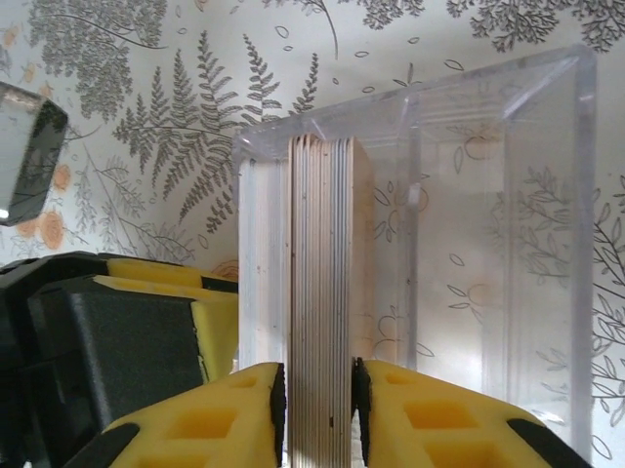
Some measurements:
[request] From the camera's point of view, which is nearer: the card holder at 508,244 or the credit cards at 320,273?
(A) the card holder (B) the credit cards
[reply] B
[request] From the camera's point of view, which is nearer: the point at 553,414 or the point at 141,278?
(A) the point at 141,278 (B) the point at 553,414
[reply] B
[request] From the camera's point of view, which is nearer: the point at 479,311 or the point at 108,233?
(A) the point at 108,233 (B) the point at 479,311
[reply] B
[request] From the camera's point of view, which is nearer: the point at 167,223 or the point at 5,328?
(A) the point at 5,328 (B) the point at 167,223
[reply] A
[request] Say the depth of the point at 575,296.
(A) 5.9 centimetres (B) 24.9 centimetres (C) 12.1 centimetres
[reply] C
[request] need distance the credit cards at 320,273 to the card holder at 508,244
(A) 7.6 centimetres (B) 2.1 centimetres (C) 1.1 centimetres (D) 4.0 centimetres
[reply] A
